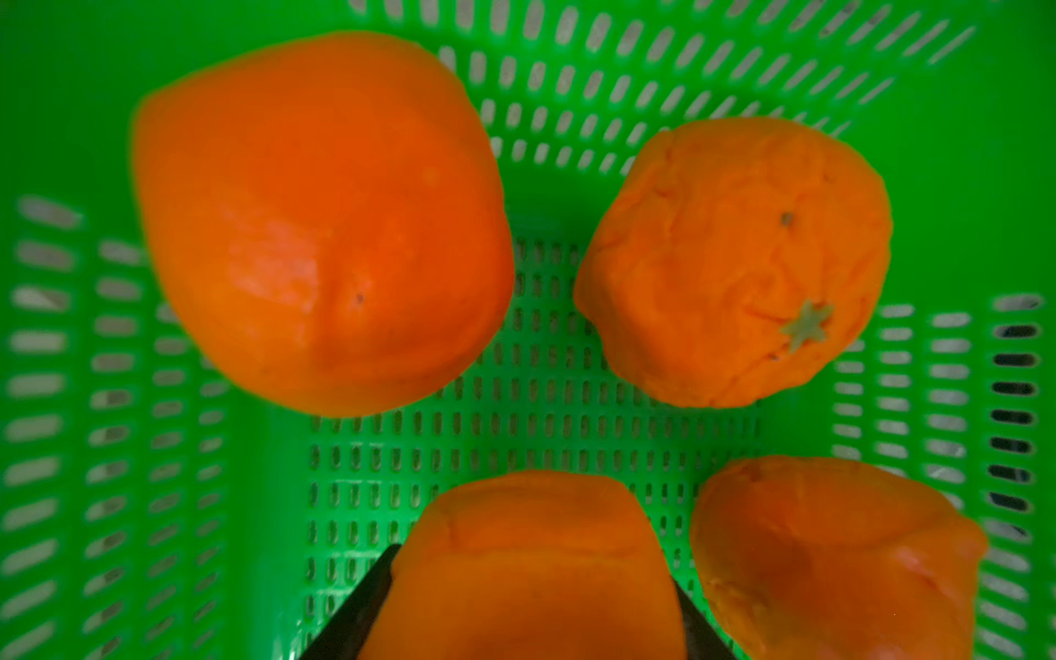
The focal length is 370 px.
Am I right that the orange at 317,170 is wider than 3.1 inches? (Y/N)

N

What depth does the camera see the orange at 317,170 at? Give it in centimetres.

5.8 centimetres.

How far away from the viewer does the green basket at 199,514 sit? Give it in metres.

That's 0.101 metres.

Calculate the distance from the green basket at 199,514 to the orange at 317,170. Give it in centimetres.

Roughly 9.8 centimetres in a straight line.

